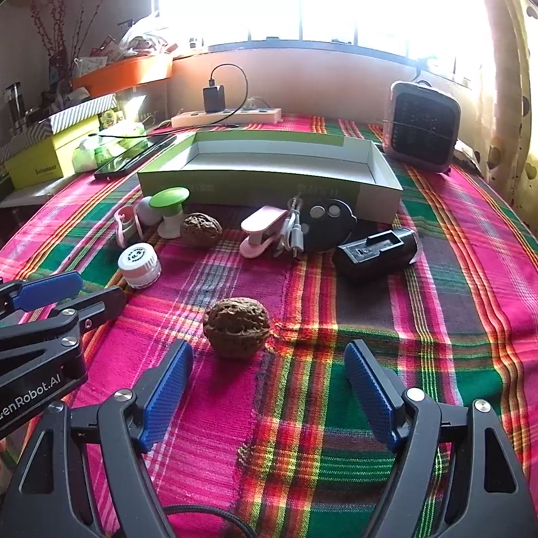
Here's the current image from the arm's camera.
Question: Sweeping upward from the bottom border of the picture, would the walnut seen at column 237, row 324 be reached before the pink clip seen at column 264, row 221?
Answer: yes

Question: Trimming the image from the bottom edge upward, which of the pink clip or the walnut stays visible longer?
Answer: the pink clip

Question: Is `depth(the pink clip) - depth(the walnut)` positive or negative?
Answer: positive

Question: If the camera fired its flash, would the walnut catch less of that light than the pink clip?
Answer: no

